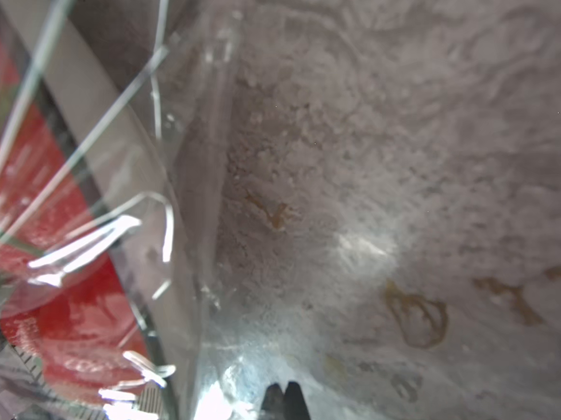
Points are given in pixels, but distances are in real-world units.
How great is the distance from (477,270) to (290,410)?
0.174 ft

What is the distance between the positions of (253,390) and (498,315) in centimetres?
9.4

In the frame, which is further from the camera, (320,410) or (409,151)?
(320,410)

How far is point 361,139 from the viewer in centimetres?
6.6

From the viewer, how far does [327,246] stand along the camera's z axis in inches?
3.14

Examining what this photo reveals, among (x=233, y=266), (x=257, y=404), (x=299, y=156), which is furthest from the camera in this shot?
(x=257, y=404)

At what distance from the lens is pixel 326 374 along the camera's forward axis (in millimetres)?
97

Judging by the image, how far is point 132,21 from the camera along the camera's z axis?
9.0 centimetres

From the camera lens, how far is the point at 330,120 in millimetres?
68

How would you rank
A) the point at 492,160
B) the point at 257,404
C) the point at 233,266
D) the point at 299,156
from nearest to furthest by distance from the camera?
the point at 492,160
the point at 299,156
the point at 233,266
the point at 257,404

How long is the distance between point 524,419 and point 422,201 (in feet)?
0.159

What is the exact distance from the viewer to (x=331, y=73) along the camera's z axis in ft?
0.212

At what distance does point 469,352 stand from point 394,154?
0.042 meters

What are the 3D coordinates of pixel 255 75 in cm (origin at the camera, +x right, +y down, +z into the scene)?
(-0.6, -2.9, 7.5)

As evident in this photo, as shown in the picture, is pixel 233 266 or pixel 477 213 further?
pixel 233 266

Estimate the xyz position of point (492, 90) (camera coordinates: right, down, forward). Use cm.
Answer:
(3.3, -1.7, 5.1)

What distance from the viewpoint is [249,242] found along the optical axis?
0.096 m

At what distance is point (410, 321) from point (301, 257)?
1.17 inches

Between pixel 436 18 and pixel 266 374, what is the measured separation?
0.358 feet

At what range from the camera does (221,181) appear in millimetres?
94

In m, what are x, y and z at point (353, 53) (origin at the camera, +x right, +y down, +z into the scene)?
(0.014, -0.027, 0.061)

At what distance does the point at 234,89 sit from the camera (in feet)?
0.260
